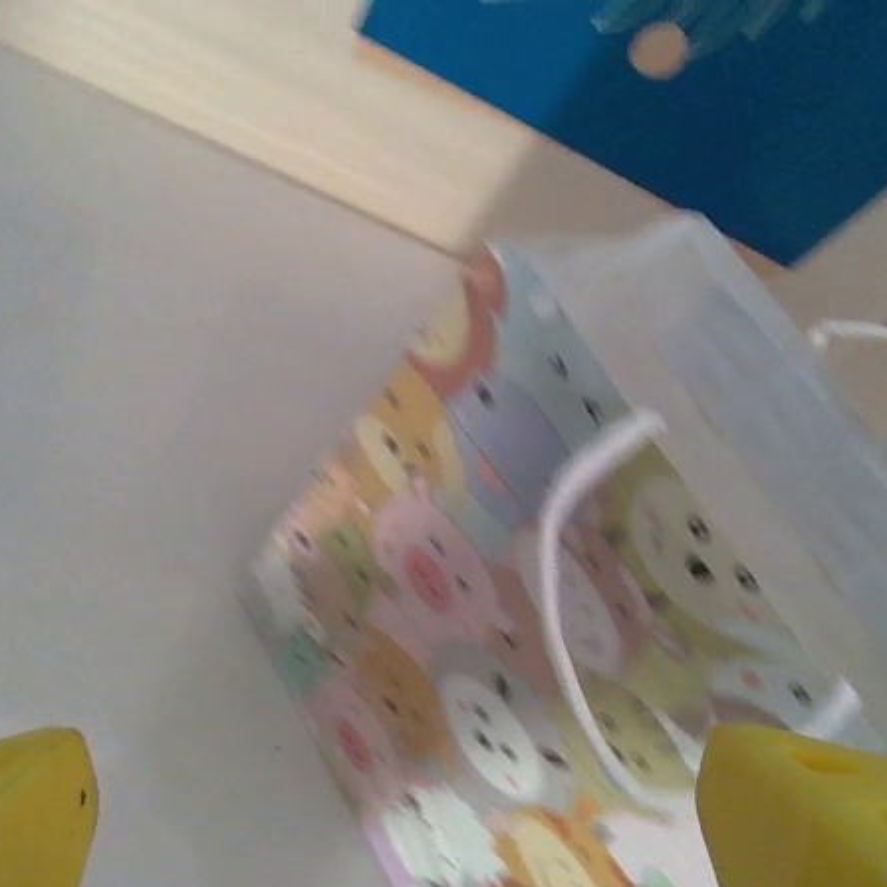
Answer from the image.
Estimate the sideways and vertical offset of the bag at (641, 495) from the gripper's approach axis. 2.6 in right and 0.9 in down
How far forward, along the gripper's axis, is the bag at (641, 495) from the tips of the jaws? 4.6 in
